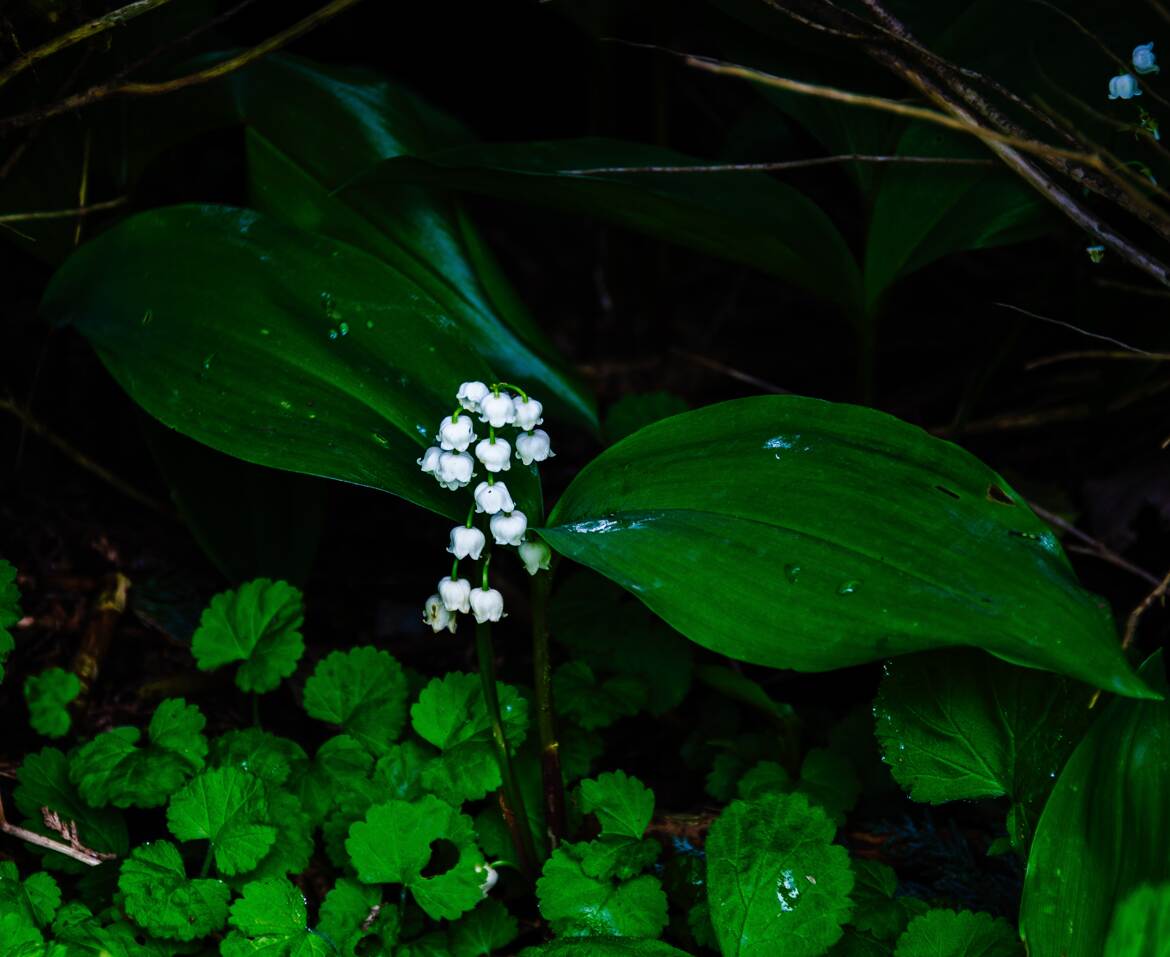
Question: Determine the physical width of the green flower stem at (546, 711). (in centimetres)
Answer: 0.4 centimetres

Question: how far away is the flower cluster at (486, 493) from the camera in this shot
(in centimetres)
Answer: 40.0 centimetres

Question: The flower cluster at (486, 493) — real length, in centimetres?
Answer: 6.4 centimetres

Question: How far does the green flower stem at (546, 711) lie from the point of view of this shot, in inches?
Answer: 17.0 inches

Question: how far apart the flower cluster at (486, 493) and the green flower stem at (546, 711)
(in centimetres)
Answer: 6.8 centimetres

